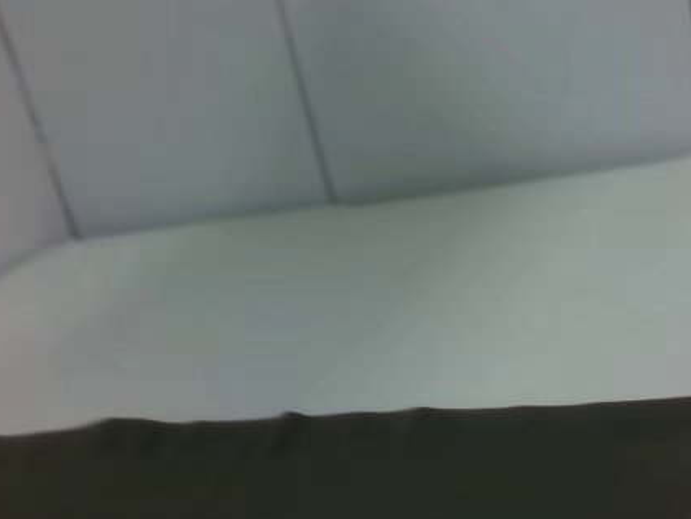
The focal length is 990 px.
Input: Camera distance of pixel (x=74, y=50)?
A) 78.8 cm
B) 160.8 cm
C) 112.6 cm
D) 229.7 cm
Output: C)
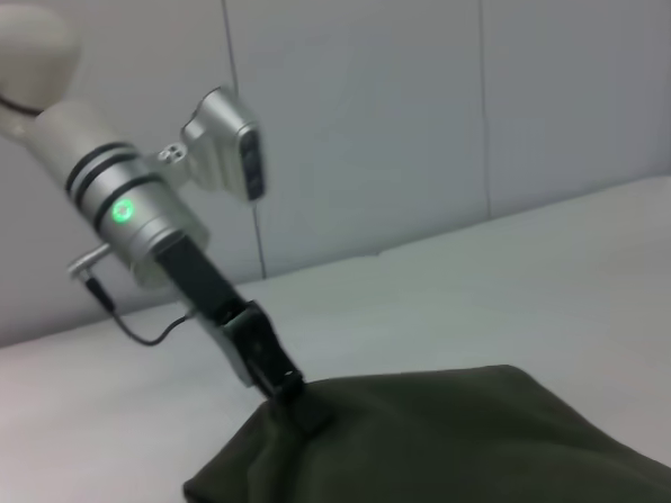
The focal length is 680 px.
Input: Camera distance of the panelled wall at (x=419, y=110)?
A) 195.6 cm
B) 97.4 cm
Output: B)
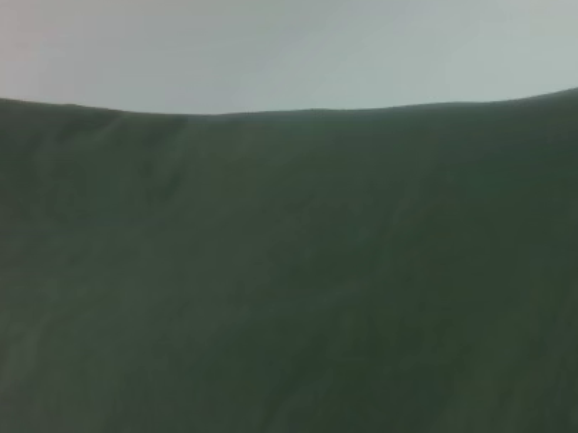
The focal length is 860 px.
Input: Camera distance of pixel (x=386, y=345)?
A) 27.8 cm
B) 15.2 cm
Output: A)
